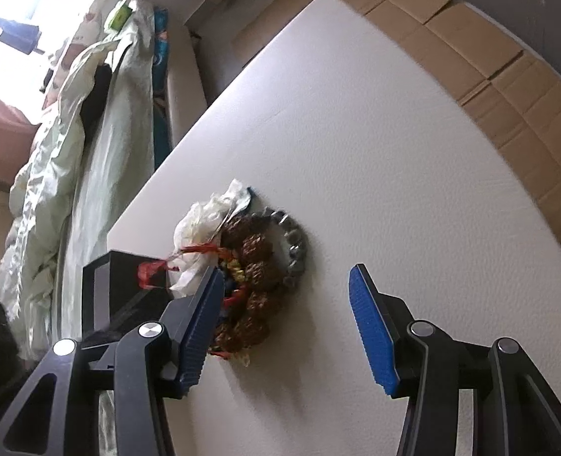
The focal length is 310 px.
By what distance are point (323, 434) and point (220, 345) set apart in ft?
0.279

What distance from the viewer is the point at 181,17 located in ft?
4.379

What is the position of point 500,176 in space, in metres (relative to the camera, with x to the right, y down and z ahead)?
(0.099, -0.020, 0.110)

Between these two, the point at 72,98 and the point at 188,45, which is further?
the point at 188,45

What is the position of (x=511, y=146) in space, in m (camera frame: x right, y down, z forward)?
(0.440, -0.141, 0.442)

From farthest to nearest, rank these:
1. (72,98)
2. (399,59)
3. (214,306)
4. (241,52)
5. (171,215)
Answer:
(241,52) > (72,98) > (171,215) > (399,59) > (214,306)

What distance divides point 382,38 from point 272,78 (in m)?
0.100

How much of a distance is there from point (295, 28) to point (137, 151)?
478 mm

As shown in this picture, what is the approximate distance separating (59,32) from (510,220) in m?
2.902

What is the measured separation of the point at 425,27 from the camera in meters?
0.580

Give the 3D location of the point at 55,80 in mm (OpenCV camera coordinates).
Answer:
(-1412, -867, 1340)

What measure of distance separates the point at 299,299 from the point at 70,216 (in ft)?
2.539

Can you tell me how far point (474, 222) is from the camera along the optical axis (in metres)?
0.117

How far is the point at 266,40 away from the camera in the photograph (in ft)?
3.265

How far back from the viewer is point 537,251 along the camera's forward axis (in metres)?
0.094

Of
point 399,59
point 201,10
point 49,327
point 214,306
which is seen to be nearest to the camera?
point 214,306

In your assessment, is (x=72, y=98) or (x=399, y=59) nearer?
(x=399, y=59)

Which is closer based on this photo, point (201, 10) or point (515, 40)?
point (515, 40)

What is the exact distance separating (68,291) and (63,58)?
5.061ft

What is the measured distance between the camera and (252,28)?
3.542 ft

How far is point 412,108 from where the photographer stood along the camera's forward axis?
14.5 cm

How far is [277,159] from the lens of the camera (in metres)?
0.210

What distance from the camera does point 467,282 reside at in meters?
0.115
